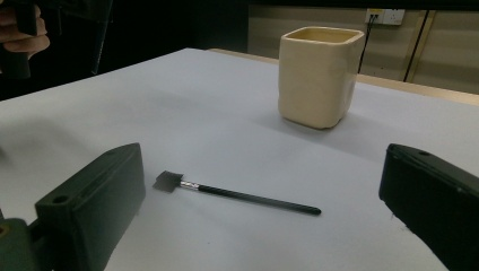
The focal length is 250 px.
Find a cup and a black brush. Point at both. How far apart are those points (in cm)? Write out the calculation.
Cup: at (320, 50), depth ≈ 26.4 cm
Black brush: at (168, 180), depth ≈ 25.6 cm
Offset in the image plane ≈ 21.3 cm
Depth offset = 26.4 − 25.6 = 0.8 cm
Distance = √(offset in the image plane² + depth offset²) = √(21.3² + 0.8²) = 21.3 cm
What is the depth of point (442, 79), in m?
1.246
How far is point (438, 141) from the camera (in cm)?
28.8
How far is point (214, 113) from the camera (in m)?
0.374
